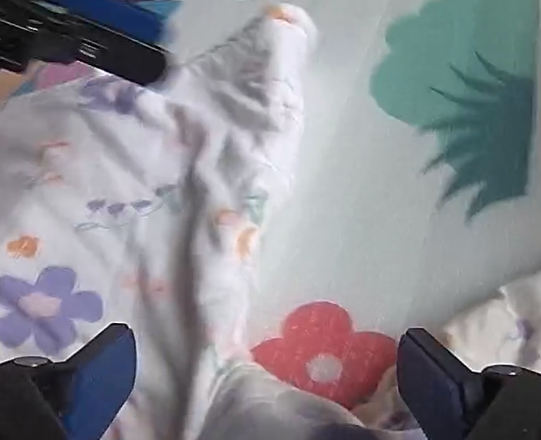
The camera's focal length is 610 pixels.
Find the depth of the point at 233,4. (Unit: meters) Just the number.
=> 0.432
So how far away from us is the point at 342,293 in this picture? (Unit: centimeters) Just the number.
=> 24.7
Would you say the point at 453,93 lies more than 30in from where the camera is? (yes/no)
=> no
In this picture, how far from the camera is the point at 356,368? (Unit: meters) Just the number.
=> 0.223
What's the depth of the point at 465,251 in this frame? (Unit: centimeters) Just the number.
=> 24.6
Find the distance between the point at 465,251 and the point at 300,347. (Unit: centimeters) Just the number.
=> 7.7
